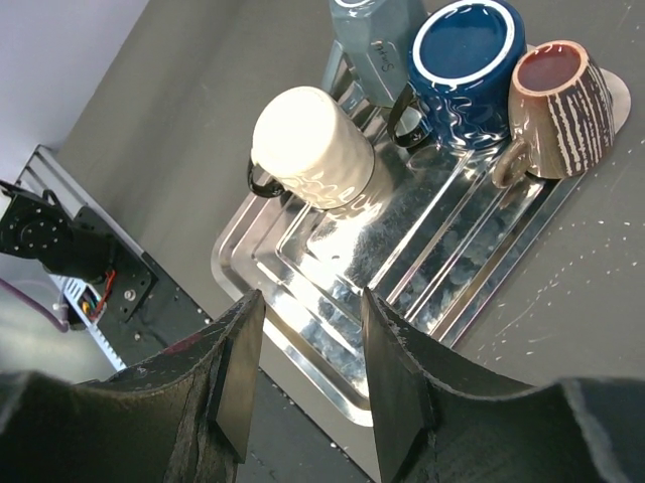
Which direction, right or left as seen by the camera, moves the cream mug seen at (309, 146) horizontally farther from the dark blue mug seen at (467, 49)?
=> left
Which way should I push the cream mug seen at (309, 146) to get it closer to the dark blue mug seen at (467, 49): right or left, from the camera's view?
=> right
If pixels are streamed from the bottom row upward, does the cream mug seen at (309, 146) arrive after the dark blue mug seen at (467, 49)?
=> no
